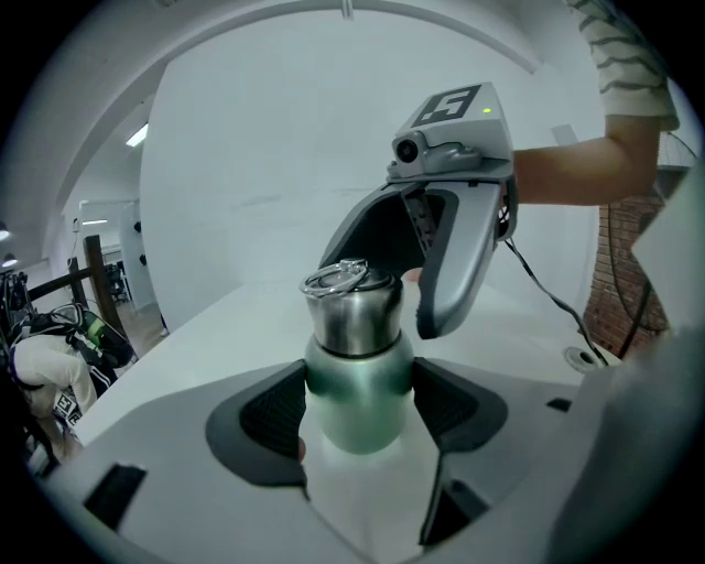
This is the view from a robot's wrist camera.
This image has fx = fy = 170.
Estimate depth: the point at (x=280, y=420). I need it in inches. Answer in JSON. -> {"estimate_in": 2.8}
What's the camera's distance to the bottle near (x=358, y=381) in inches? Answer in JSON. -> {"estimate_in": 3.3}
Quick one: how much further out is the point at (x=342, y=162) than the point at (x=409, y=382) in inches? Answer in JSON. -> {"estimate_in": 14.6}
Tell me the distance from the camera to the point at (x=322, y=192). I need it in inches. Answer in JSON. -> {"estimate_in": 19.4}
